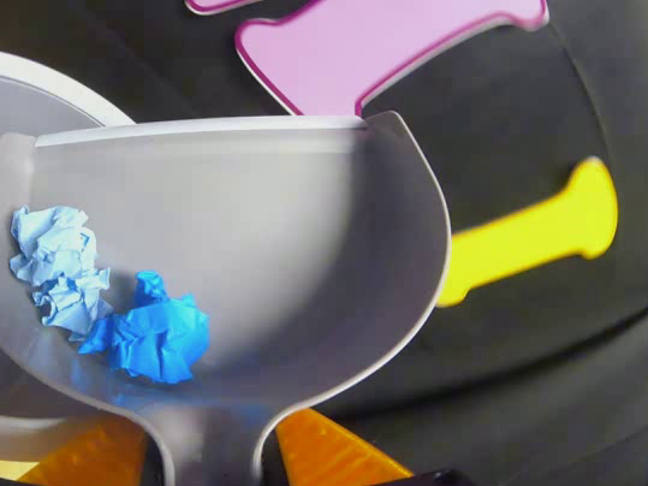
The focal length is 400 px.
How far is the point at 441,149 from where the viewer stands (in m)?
0.331

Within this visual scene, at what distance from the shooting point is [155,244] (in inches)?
6.12

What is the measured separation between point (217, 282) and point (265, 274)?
21mm

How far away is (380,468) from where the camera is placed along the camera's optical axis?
89 mm

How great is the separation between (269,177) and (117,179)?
0.237ft

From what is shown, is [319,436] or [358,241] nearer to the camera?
[319,436]

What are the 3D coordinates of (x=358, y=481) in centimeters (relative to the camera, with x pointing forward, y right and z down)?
(8.3, 1.5, 7.0)

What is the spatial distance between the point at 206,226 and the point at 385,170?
0.303 ft

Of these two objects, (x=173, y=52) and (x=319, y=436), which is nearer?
(x=319, y=436)

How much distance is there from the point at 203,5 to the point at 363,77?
0.488 feet

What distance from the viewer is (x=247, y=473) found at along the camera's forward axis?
0.089 meters

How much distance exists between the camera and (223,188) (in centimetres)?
16.8

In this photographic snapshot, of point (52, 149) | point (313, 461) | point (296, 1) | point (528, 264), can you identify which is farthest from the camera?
point (528, 264)

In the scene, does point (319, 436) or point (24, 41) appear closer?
point (319, 436)

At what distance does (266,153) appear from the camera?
17.7cm

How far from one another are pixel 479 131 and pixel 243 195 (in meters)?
0.249

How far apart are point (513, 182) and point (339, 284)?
272 millimetres

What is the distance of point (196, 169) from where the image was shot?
16.7cm

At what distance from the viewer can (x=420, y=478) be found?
78 mm

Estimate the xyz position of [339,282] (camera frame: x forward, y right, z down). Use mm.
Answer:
(171, 7, 19)

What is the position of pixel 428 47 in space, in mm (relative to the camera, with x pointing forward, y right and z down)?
(268, 98, -172)

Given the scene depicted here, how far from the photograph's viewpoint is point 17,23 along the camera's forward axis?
25.2cm

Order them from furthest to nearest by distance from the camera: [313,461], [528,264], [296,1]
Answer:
[528,264] > [296,1] > [313,461]
